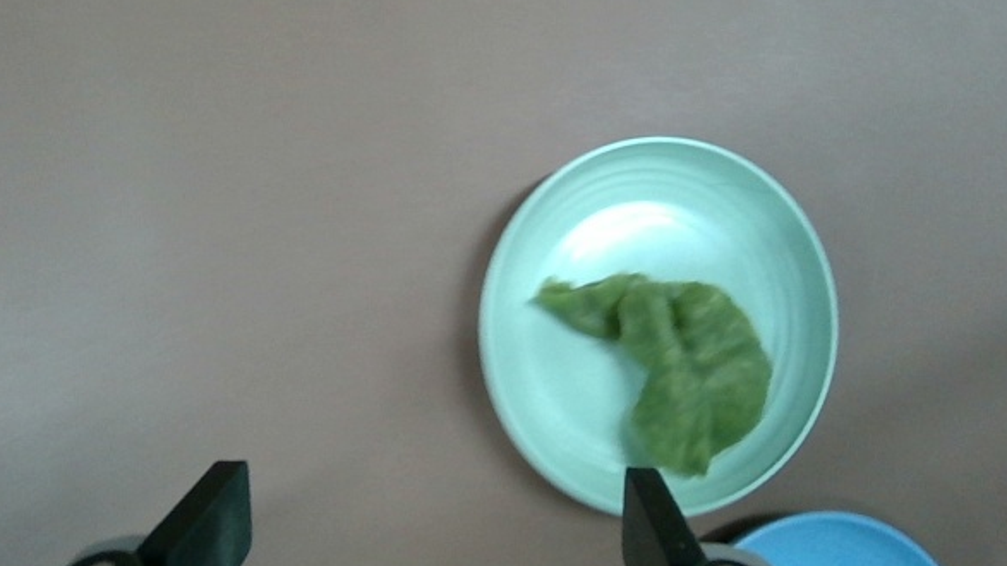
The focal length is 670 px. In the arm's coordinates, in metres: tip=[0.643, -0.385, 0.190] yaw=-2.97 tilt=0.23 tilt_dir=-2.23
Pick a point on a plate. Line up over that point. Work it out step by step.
Plate: at (822, 551)
Going straight down, the gripper lands at: (399, 394)
Gap right in the image ≈ 0.233 m
Gap up in the image ≈ -0.096 m
Image right, in the arm's axes = (cos(yaw), sin(yaw)) = (cos(-2.97), sin(-2.97)) = (-0.985, -0.171)
Image up, in the arm's axes = (-sin(yaw), cos(yaw)) = (0.171, -0.985)
Move = gap right × image right + gap up × image up = 0.233 × (-0.985, -0.171) + (-0.096) × (0.171, -0.985) = (-0.246, 0.055) m
Target = tip + move = (0.643, -0.385) + (-0.246, 0.055) = (0.397, -0.330) m
Distance to move = √((-0.246)² + 0.055²) = 0.252 m
Lined up before moving (within 0.02 m)? 0.252 ≥ 0.02, so no
